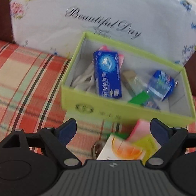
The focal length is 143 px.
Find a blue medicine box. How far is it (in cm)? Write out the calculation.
Position in the image: (107, 75)
Opposite edges: (93, 75), (120, 73)
Size in pixels = sqrt((120 - 93)^2 + (75 - 73)^2) = 27 px
Physical size: about 5.9 cm
Depth = focal length * physical size / size in pixels = 143 * 5.9 / 27 = 31.2 cm
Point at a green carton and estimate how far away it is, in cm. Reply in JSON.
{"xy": [139, 99], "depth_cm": 27.6}
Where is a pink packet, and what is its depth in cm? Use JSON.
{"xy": [142, 126], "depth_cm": 26.6}
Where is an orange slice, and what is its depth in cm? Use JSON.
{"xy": [124, 150], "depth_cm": 20.5}
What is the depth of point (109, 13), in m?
0.27
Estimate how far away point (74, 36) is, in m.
0.32
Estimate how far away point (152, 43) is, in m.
0.31
